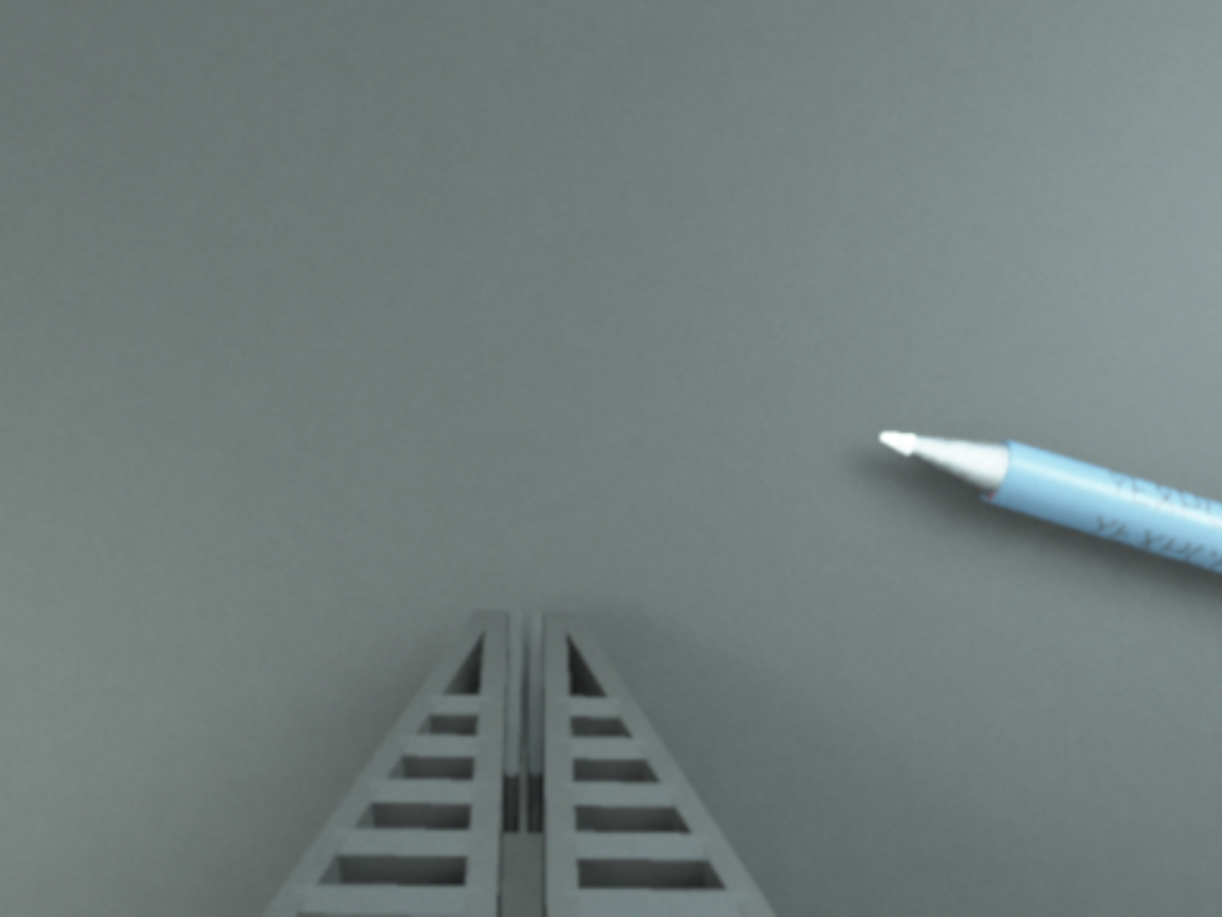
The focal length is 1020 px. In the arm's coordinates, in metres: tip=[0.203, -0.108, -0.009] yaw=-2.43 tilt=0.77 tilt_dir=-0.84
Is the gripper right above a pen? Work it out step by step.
Pen: pixel (1139, 513)
Going straight down, the gripper lands at: (526, 642)
Gap right in the image ≈ 0.085 m
Gap up in the image ≈ 0.019 m
Image right, in the arm's axes = (cos(yaw), sin(yaw)) = (cos(-2.43), sin(-2.43)) = (-0.757, -0.653)
Image up, in the arm's axes = (-sin(yaw), cos(yaw)) = (0.653, -0.757)
Move = gap right * image right + gap up * image up = 0.085 * (-0.757, -0.653) + 0.019 * (0.653, -0.757) = (-0.052, -0.070) m
Goal = tip + move = (0.203, -0.108) + (-0.052, -0.070) = (0.151, -0.178) m
Length of the move = sqrt((-0.052)^2 + (-0.070)^2) = 0.087 m
Lined up (within 0.02 m)? 0.087 >= 0.02, so no
